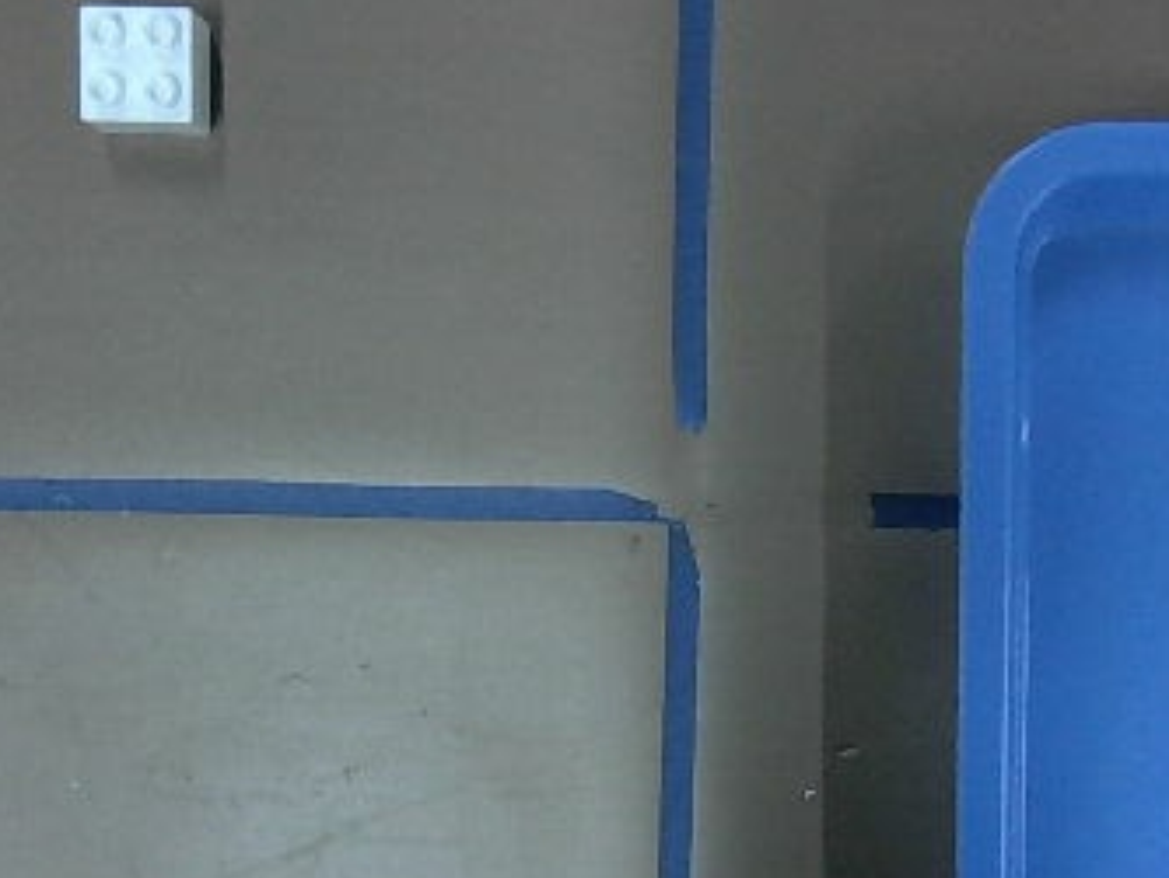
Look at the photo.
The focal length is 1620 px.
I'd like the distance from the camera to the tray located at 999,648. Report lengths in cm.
46.2 cm
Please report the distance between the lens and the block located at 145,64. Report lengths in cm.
46.5 cm
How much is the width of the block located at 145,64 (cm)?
3.8 cm
